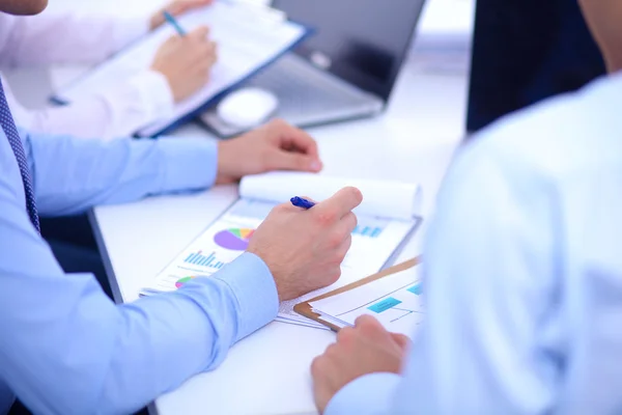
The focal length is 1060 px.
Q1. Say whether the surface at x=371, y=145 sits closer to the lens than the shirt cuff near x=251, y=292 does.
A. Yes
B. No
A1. B. No

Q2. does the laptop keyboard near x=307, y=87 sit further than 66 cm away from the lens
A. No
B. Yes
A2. B. Yes

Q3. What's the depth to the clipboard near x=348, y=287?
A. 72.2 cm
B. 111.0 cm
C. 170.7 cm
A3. B. 111.0 cm

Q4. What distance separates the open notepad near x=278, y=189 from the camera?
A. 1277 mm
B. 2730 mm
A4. A. 1277 mm

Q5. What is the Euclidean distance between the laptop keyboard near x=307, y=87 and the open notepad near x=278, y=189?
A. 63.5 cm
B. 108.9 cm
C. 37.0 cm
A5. C. 37.0 cm

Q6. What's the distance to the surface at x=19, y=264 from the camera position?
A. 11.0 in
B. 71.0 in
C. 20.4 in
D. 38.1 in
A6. D. 38.1 in

